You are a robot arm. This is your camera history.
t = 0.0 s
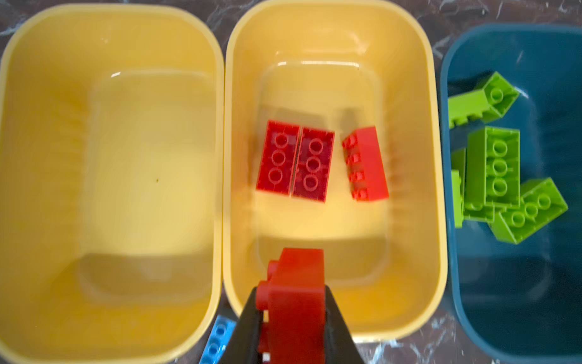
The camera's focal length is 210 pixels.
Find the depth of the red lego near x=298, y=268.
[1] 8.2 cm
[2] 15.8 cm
[1]
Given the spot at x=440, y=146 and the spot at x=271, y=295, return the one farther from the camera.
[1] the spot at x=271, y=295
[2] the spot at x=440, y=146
[2]
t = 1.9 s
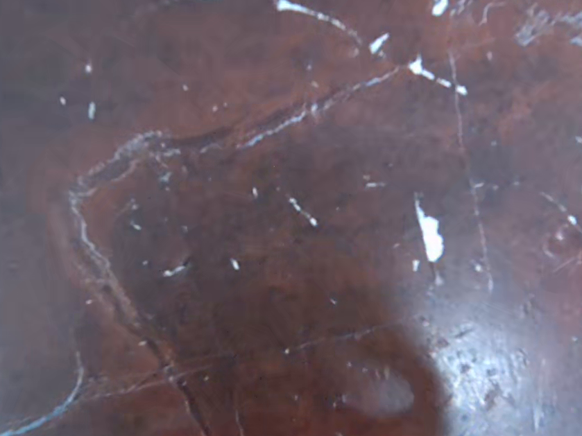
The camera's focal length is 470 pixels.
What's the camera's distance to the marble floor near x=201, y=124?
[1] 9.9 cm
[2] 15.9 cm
[1]
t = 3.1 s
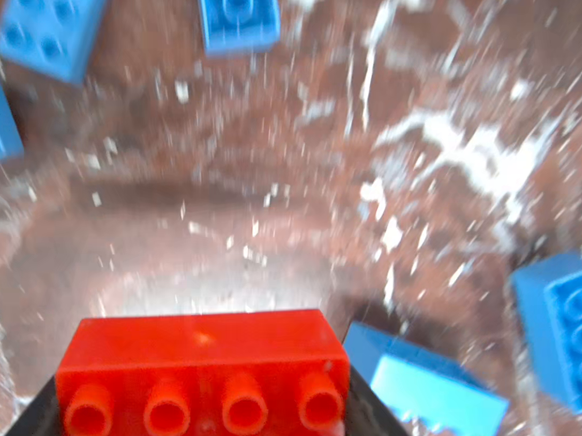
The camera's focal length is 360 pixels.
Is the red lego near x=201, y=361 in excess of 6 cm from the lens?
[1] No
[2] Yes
[2]
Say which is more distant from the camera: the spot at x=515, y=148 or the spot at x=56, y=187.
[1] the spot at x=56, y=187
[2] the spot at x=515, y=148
[2]
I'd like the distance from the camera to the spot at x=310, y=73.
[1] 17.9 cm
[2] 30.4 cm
[1]
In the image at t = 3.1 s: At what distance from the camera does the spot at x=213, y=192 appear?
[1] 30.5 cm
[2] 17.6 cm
[2]
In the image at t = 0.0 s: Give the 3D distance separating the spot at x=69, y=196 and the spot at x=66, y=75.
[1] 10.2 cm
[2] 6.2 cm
[1]
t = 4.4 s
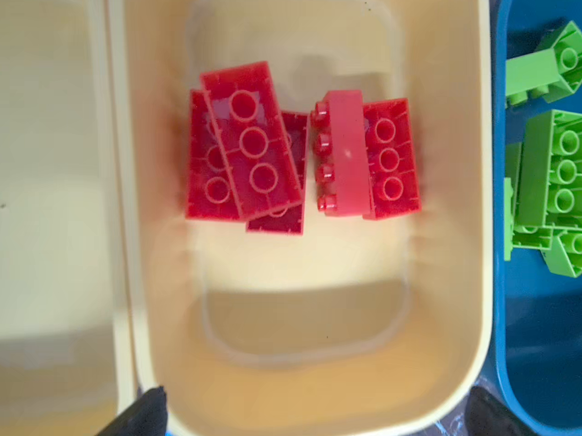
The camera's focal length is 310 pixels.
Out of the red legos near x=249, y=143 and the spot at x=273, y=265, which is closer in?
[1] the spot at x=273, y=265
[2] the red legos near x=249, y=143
[2]
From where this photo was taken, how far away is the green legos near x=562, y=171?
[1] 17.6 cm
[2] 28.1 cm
[1]
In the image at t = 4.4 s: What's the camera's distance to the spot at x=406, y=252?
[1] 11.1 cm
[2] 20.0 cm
[2]
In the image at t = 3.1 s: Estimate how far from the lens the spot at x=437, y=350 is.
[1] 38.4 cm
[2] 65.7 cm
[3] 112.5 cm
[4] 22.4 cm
[4]
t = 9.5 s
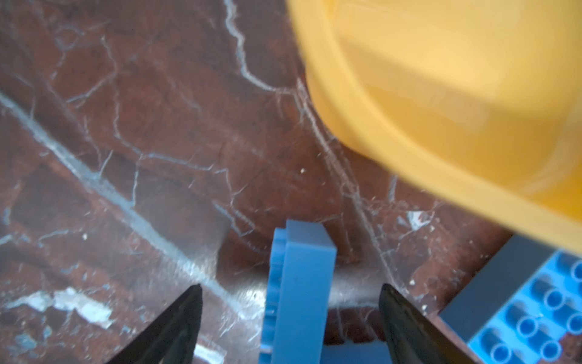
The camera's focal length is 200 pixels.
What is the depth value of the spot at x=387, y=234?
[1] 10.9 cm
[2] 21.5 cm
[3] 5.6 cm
[1]
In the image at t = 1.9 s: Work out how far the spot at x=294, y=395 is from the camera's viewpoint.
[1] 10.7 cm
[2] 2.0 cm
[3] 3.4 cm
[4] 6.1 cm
[1]
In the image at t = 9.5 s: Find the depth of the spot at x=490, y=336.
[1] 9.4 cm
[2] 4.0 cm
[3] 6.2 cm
[1]
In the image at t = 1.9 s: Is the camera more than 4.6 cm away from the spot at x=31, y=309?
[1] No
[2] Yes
[2]
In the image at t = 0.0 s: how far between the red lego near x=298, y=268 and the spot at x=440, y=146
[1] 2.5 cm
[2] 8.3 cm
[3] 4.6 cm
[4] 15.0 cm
[4]
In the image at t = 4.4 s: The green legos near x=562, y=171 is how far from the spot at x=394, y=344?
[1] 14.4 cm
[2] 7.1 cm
[1]
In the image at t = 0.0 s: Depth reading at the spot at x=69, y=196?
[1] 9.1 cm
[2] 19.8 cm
[2]
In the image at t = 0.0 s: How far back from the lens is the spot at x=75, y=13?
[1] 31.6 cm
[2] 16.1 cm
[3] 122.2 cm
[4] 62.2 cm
[2]
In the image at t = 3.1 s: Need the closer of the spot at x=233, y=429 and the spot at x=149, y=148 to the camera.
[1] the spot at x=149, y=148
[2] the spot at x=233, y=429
[2]
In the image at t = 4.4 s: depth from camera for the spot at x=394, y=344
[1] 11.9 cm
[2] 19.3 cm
[2]
